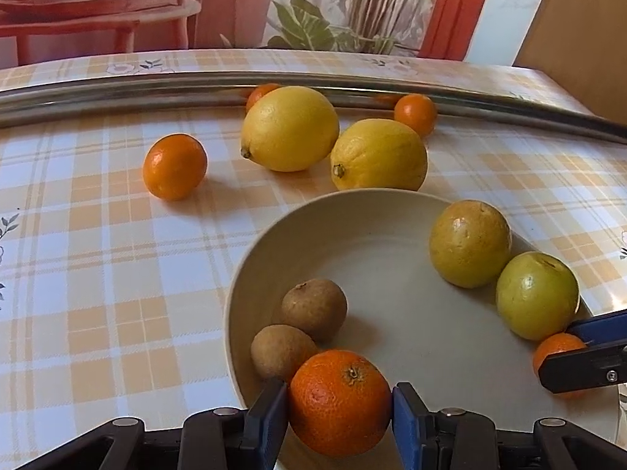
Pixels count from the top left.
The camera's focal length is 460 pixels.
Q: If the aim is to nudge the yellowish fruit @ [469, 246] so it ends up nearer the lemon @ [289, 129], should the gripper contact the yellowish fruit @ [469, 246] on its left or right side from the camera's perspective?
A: right
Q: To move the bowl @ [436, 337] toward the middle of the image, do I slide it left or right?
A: left
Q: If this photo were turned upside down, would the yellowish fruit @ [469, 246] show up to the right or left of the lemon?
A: left
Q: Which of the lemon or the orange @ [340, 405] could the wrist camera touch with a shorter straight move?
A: the orange
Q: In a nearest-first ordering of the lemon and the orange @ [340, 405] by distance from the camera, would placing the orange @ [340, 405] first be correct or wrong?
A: correct
